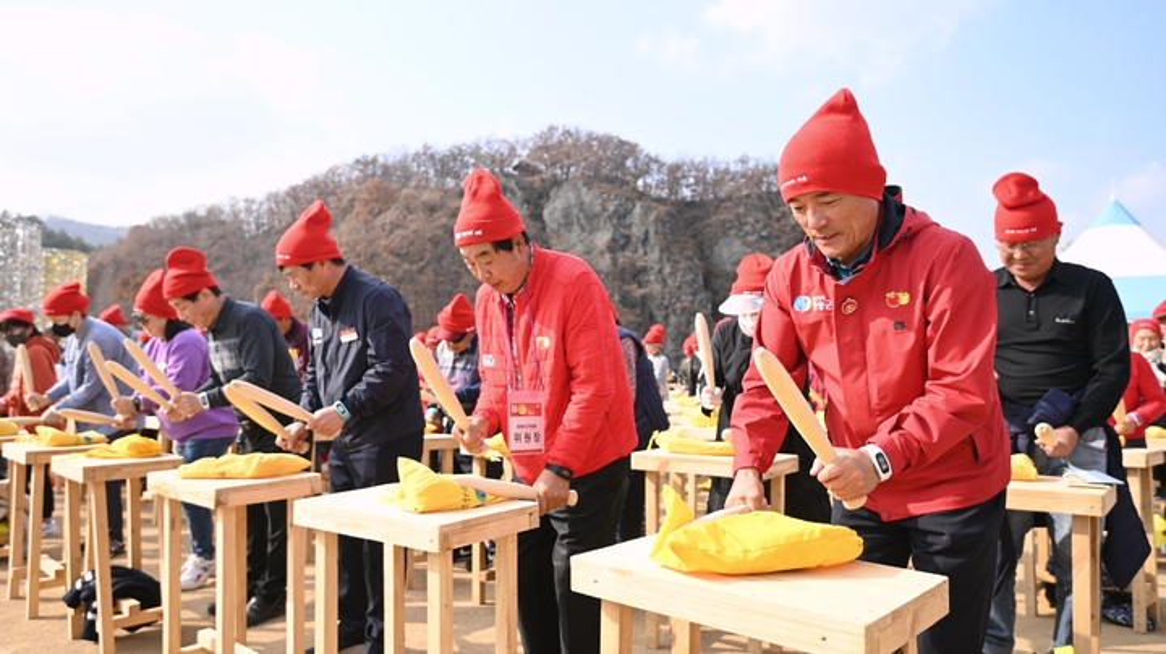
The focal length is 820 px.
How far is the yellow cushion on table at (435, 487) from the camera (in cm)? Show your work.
Edge pixels: (397, 460), (506, 499)
Actual span ≈ 36.1 cm
Apparent span = √((506 − 397)² + (499 − 460)²) = 116 px
Distance = focal length × actual span / apparent span = 820 × 36.1 / 116 = 255.2 cm
